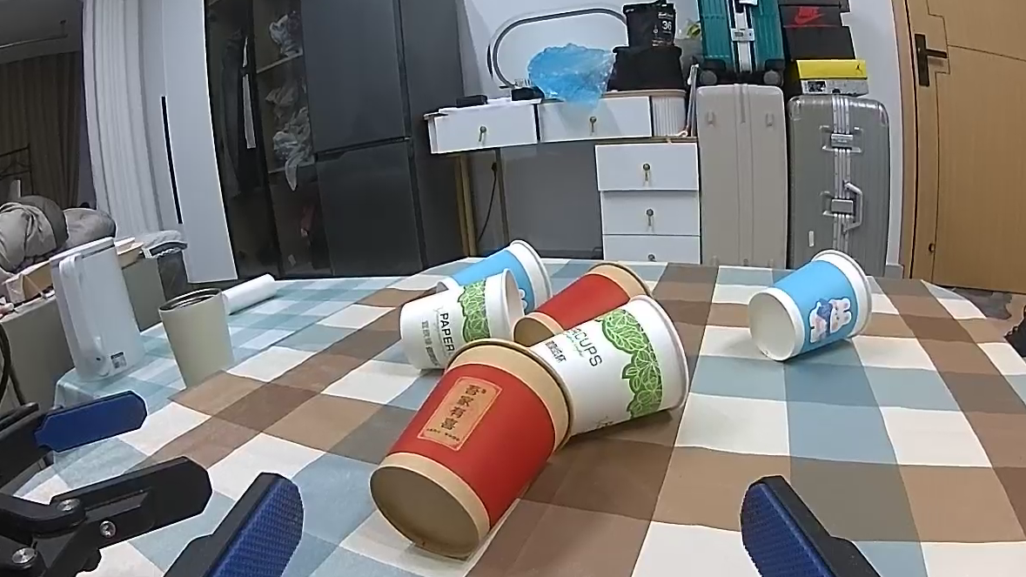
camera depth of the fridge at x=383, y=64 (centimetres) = 191.4
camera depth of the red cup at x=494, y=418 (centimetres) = 23.5
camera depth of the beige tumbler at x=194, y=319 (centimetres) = 55.0
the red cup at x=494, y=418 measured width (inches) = 2.4
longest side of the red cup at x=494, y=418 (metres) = 0.104
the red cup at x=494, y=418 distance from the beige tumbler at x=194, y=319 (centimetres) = 49.4
